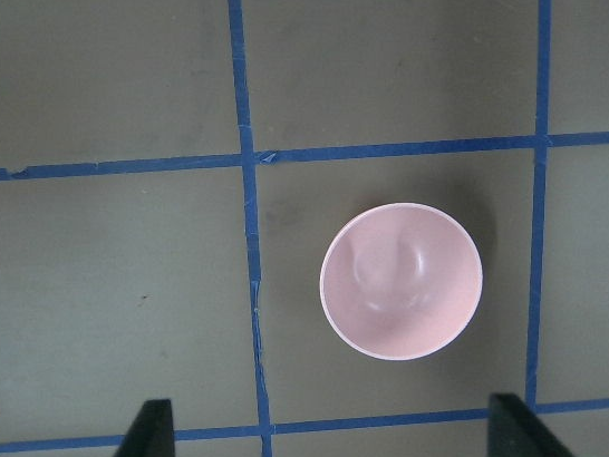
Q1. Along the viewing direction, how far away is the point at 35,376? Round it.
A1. About 0.43 metres from the camera.

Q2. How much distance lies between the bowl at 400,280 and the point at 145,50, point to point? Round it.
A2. The distance is about 0.27 metres.

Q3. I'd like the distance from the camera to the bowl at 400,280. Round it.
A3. Somewhere near 0.43 metres.

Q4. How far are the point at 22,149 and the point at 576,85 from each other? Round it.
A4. Estimated: 0.43 metres.

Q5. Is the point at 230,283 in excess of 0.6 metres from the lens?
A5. No

